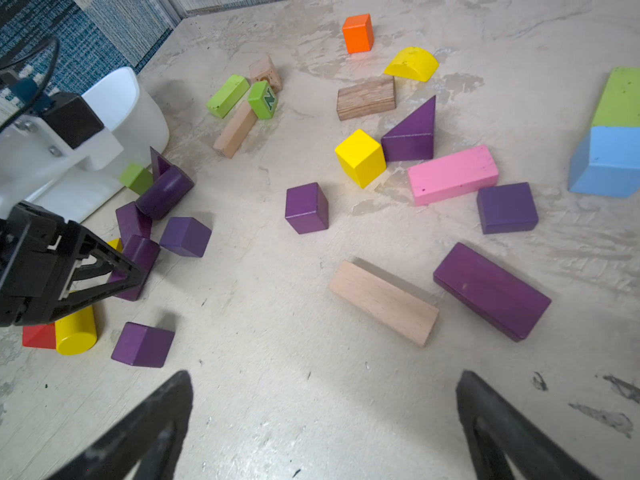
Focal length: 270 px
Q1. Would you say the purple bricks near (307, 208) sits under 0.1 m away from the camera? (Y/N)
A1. N.

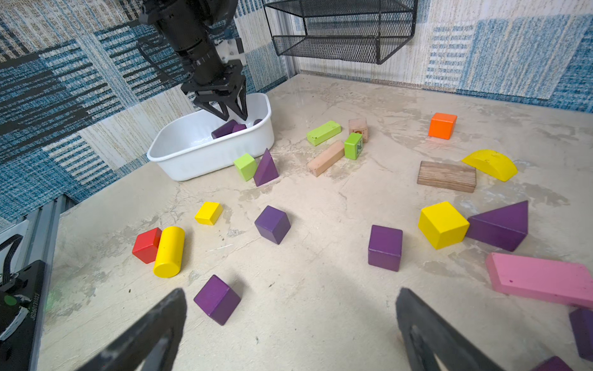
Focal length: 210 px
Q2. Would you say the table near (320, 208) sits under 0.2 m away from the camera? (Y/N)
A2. N.

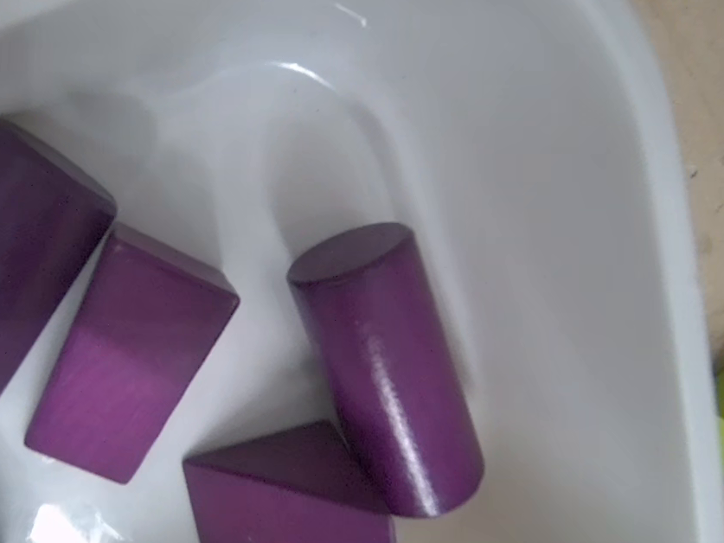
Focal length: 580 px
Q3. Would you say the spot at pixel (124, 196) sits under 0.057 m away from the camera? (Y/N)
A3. N.

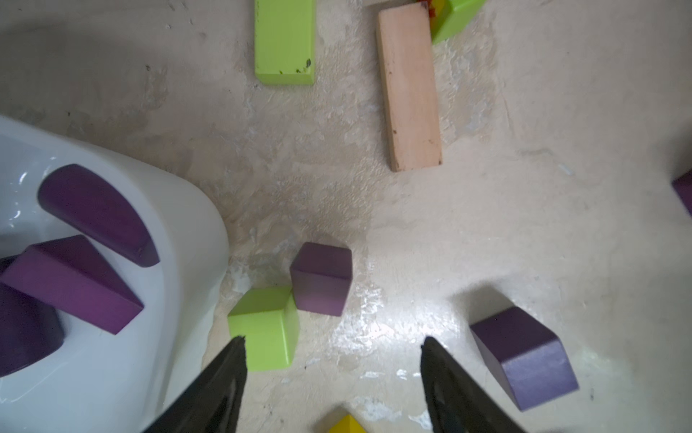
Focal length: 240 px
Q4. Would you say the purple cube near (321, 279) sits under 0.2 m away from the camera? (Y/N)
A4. Y.

